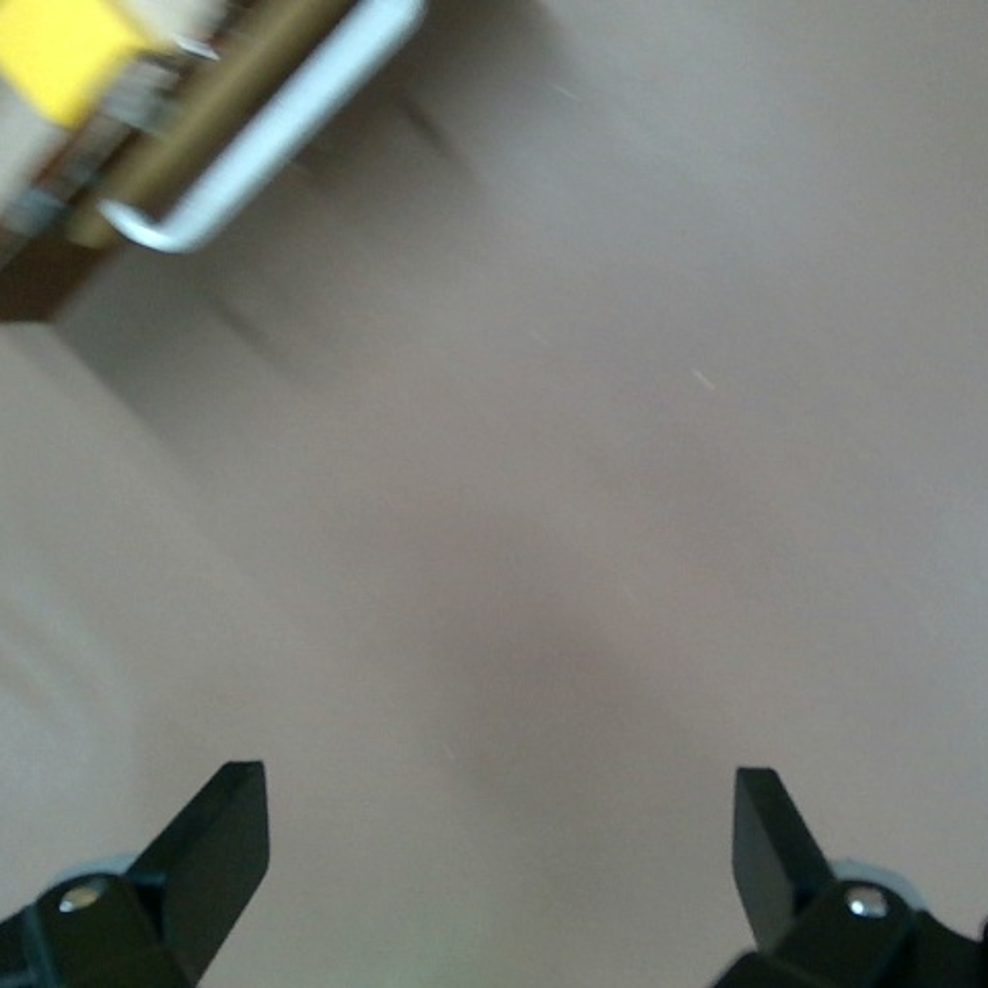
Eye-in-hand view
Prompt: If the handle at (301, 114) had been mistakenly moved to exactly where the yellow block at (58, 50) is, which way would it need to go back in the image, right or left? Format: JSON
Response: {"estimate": "right"}

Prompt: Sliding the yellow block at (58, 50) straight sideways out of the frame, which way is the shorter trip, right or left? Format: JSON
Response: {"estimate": "left"}

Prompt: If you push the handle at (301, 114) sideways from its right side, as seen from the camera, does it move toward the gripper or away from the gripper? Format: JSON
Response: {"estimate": "away from the gripper"}

